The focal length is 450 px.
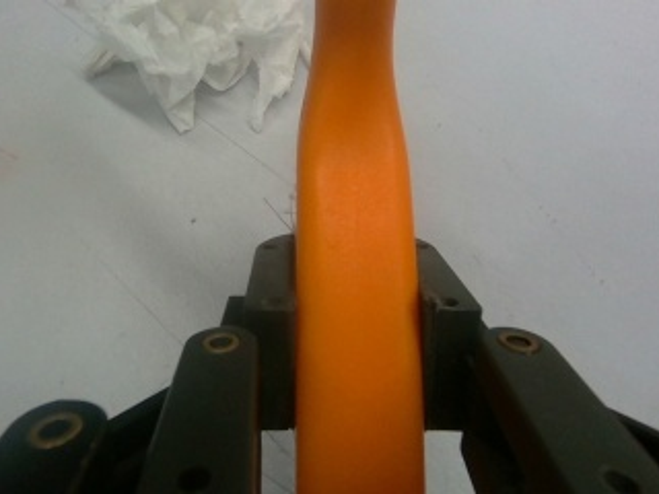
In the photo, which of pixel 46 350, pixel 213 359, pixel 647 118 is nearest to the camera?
pixel 213 359

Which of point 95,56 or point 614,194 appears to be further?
point 95,56

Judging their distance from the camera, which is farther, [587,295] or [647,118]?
[647,118]

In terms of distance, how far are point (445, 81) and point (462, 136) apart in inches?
1.63

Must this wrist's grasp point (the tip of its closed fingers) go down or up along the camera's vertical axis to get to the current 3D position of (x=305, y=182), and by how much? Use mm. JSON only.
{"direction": "up", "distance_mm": 20}

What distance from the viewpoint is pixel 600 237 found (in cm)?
22.3

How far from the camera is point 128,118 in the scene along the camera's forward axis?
246 mm

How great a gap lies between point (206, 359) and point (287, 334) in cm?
1.6

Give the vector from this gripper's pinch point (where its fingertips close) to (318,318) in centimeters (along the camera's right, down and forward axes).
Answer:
(-0.4, 0.6, -3.2)

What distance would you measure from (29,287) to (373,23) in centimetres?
19.2

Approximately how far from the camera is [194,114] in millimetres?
248

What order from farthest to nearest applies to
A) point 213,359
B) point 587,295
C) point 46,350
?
1. point 587,295
2. point 46,350
3. point 213,359

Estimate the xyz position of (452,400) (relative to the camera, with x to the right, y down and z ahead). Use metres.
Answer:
(0.021, 0.027, 0.080)

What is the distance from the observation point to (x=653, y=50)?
0.283 metres

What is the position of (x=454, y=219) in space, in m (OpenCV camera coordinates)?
(0.061, -0.014, 0.224)

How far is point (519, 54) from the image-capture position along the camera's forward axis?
10.94 inches

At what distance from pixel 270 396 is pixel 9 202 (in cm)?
21.3

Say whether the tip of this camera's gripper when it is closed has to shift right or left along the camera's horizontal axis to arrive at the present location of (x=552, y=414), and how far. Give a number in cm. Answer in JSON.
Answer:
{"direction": "right", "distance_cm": 2.6}

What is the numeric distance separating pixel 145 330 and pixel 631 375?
0.207 meters

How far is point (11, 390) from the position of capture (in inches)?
6.99

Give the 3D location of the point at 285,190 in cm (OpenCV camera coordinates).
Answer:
(-2.3, -2.9, 22.7)

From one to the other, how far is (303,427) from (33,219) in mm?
204

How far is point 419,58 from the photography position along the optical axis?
273 mm

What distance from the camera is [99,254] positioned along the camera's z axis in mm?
207

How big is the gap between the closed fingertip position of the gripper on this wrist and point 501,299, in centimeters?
12.1

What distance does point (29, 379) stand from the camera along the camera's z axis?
0.590 feet
